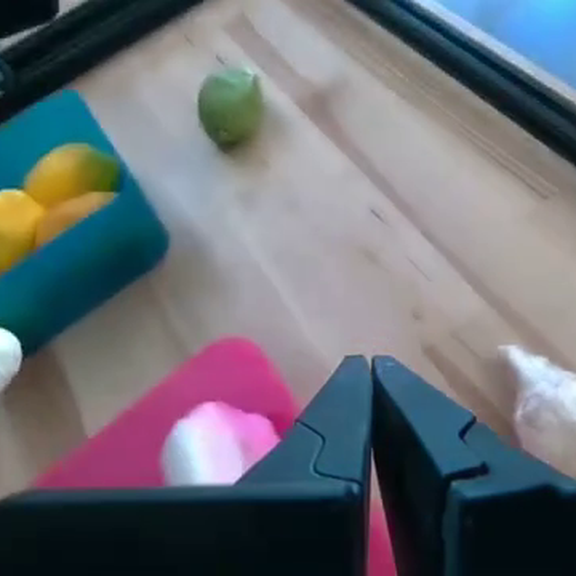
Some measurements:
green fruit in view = true
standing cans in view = false
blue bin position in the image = (80, 263)
